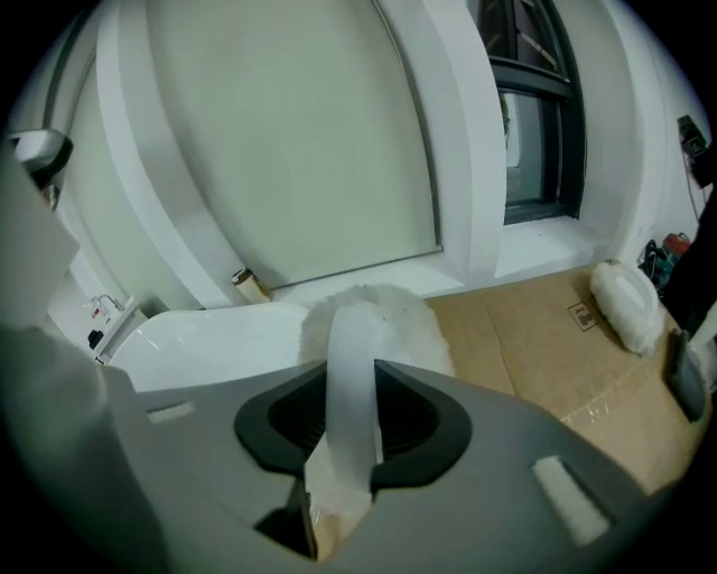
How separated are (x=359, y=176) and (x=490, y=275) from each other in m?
0.491

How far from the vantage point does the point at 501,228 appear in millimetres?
339

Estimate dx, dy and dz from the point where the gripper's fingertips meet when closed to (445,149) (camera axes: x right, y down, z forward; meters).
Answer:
(0.215, -0.376, 0.213)

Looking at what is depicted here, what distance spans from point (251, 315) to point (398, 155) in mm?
685

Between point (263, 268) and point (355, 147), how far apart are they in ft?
1.953

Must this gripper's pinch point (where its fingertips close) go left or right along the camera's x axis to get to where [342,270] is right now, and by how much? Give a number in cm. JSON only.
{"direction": "left", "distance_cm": 6.1}

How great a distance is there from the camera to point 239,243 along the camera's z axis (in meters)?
0.615

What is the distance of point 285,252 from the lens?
63.5 centimetres

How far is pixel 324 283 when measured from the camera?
2.256 ft

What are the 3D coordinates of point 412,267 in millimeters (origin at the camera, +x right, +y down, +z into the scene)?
(195, -57, 596)

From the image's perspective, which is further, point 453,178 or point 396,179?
point 396,179

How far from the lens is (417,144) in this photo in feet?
1.255

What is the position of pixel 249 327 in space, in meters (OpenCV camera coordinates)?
(-0.380, 0.156, 0.516)

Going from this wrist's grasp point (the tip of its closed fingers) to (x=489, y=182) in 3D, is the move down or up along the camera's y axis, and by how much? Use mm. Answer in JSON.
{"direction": "up", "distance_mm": 268}

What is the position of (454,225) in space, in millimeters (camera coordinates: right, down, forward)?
(273, -164, 435)

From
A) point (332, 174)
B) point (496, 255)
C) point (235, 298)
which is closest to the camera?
point (496, 255)

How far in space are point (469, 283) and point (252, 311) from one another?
710 millimetres

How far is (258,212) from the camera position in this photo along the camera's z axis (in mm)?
531

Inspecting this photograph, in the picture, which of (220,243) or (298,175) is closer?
(298,175)

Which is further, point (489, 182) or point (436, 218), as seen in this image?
point (436, 218)

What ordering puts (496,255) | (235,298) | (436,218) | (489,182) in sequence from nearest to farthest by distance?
(489,182) → (496,255) → (436,218) → (235,298)

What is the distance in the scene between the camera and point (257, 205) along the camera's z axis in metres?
0.515

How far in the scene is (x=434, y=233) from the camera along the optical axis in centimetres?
55.5

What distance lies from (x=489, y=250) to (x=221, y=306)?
0.977 m

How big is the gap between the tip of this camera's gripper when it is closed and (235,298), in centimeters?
70.2

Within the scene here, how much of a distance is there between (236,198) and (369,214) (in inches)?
19.01

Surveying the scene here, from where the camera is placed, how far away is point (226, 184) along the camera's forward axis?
46.1 cm
